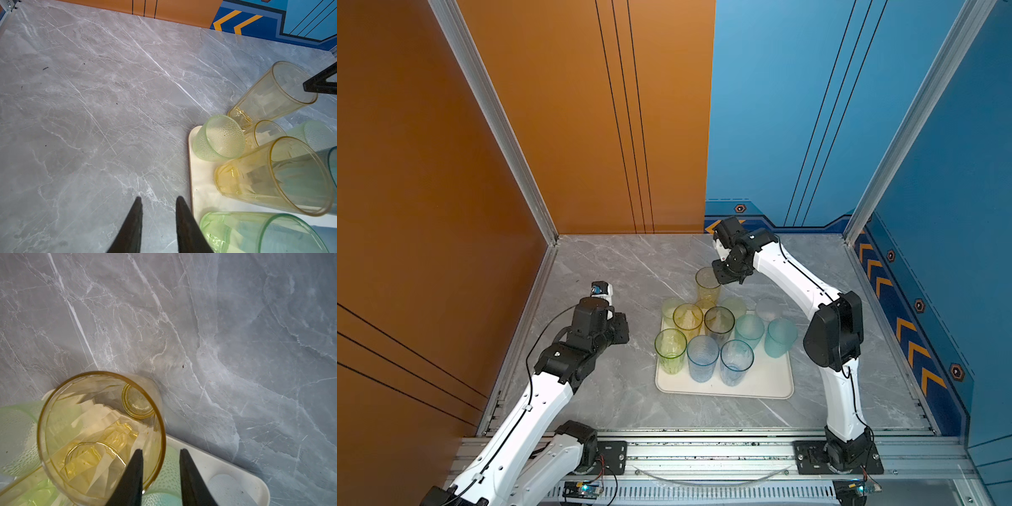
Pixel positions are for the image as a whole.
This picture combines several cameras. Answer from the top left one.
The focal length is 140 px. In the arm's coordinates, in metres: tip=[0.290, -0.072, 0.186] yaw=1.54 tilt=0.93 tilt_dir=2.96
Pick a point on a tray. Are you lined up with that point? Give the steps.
Tray: pixel (198, 197)
Where the gripper would land if it went straight down: (138, 201)
Gap right in the image: about 0.110 m
Gap up in the image: about 0.004 m
Image right, in the arm's axes = (cos(yaw), sin(yaw)) = (cos(1.54), sin(1.54)) = (0.031, 1.000)
Image up, in the arm's axes = (-sin(yaw), cos(yaw)) = (-1.000, 0.031)
Move = gap right * image right + gap up * image up = 0.110 * (0.031, 1.000) + 0.004 * (-1.000, 0.031) = (-0.001, 0.110) m
New position = tip + move = (0.290, -0.072) + (-0.001, 0.110) = (0.289, 0.038) m
Length of the move = sqrt((-0.001)^2 + 0.110^2) = 0.110 m
Lined up (within 0.02 m)? 0.110 >= 0.02, so no
